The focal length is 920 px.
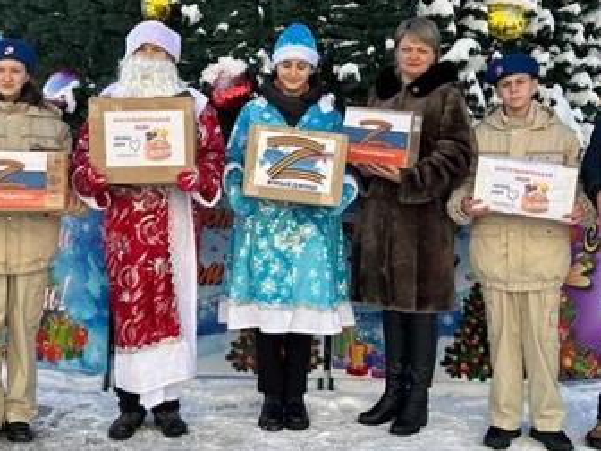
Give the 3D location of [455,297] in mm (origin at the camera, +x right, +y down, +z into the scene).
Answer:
(844, 393, 5067)

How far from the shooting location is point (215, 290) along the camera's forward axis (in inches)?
227

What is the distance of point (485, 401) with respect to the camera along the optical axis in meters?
5.55

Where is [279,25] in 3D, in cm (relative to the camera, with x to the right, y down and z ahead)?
(-14, -135, 616)

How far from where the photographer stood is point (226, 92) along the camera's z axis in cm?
602

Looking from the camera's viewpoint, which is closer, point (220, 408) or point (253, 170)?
point (253, 170)

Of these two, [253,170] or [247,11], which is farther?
[247,11]

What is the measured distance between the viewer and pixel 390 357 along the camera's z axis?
16.5ft

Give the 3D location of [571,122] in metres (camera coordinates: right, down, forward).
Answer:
(2.13, -0.81, 7.21)

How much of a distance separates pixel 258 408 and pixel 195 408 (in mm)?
358

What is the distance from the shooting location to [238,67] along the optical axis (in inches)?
239

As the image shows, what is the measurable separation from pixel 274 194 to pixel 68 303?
75.7 inches

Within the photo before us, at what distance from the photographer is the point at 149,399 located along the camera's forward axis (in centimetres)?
479

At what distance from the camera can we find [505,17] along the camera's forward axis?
21.1ft

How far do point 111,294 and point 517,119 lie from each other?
2247 millimetres

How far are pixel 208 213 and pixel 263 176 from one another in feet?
4.03

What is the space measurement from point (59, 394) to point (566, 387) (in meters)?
3.09

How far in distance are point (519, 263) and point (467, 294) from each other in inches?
42.1

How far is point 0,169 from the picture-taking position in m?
4.30

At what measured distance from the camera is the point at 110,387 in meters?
5.66
